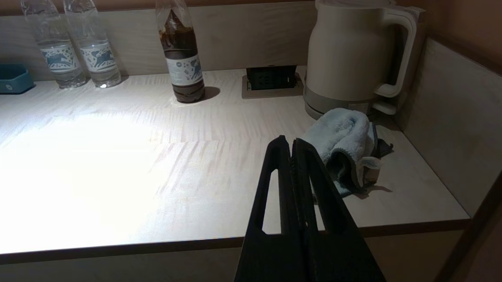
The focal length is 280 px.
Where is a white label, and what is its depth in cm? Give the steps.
Pixel: (186, 73)
Edges: (169, 73), (201, 69)
Size in the image = sqrt((201 - 169)^2 + (73 - 69)^2) = 32 px
True size ≈ 6.1 cm
Distance = focal length * true size / size in the image = 280 * 6.1 / 32 = 53.4 cm
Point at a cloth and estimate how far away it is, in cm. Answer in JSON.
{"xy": [340, 135], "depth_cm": 38.0}
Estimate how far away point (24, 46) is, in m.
0.662
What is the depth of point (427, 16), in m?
0.401
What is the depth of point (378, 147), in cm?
43.0
